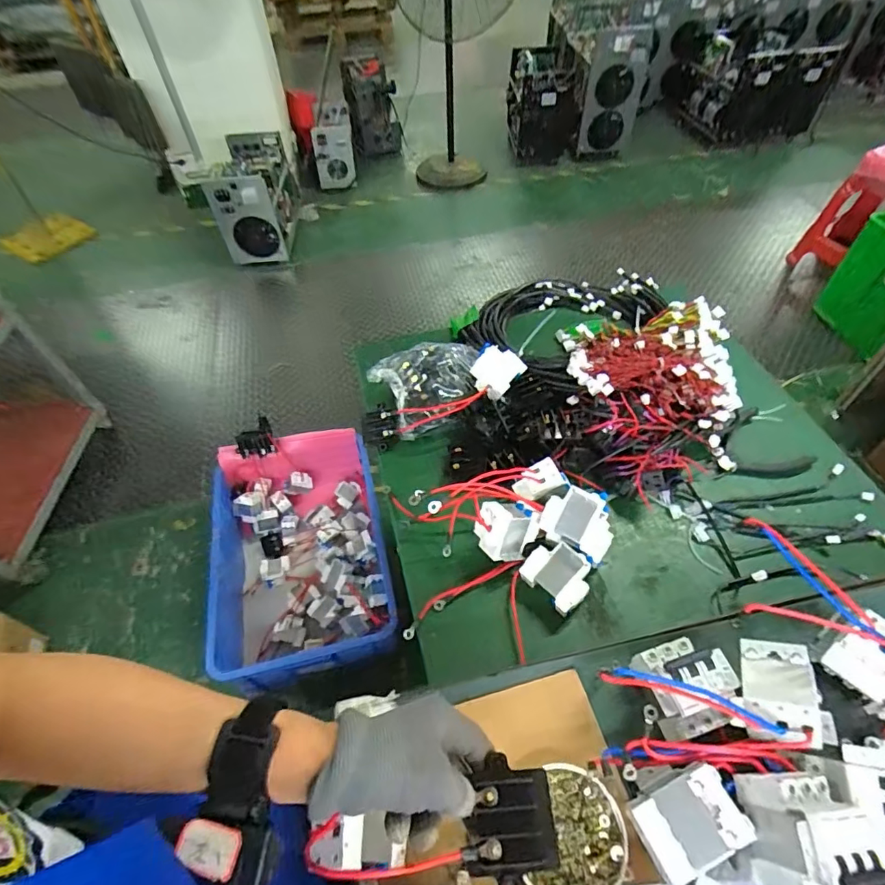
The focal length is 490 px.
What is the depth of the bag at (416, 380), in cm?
82.7
